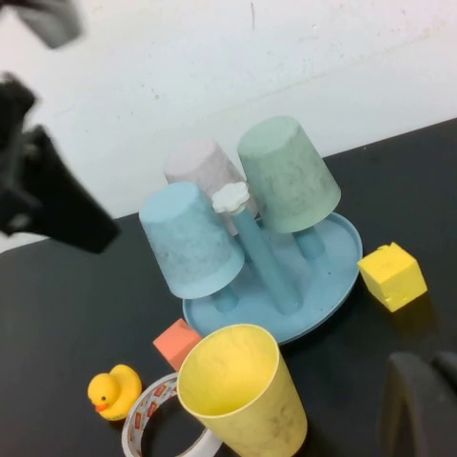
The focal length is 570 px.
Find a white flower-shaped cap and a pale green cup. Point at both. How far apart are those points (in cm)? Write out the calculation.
White flower-shaped cap: pixel (230, 198), depth ≈ 43.7 cm
Pale green cup: pixel (288, 173), depth ≈ 46.9 cm
Gap across the image ≈ 5.4 cm
Depth gap = 46.9 − 43.7 = 3.2 cm
Straight-line distance = √(gap across the image² + depth gap²) = √(5.4² + 3.2²) = 6.3 cm
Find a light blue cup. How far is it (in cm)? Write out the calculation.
Pixel: (190, 243)
Opposite edges: (154, 193), (219, 288)
Size in pixels = √((219 − 154)² + (288 − 193)²) = 115 px
Physical size ≈ 9.8 cm
Depth = focal length × physical size / size in pixels = 570 × 9.8 / 115 = 48.6 cm
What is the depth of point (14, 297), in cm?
78.8
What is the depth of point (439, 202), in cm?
53.6
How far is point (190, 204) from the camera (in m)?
0.450
